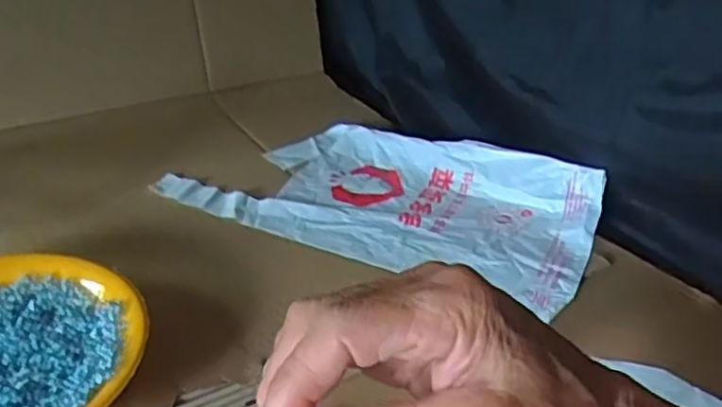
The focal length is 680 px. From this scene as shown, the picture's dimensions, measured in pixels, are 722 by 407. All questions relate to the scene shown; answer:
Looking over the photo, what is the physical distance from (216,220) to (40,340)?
232 mm

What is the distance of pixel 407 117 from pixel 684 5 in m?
0.451

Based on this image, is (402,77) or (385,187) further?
(402,77)

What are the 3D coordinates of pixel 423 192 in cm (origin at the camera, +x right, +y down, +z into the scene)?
(7.2, -1.3, 78.2)

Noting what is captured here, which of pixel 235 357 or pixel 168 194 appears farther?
pixel 168 194

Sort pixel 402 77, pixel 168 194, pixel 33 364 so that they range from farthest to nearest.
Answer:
pixel 402 77
pixel 168 194
pixel 33 364

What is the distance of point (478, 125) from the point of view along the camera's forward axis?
0.873m

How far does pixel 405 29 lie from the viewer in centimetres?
91.7

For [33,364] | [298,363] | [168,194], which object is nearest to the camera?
[298,363]

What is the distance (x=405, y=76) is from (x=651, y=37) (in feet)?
1.245

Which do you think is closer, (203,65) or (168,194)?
(168,194)

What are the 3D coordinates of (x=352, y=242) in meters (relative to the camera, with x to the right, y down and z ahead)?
(-0.009, 0.040, 0.687)

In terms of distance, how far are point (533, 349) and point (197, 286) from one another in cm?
46.8

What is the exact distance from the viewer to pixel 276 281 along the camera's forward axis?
62.4 centimetres

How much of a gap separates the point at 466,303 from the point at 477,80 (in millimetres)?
675

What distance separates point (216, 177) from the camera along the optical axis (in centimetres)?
81.5

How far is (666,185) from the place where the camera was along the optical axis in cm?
65.1

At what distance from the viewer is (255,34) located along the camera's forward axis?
3.295 ft

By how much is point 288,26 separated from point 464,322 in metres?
0.889

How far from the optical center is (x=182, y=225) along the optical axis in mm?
711

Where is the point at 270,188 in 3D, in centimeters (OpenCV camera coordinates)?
(-10.3, -1.7, 77.6)

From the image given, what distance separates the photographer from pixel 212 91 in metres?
1.000

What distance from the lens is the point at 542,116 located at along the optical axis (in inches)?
29.45
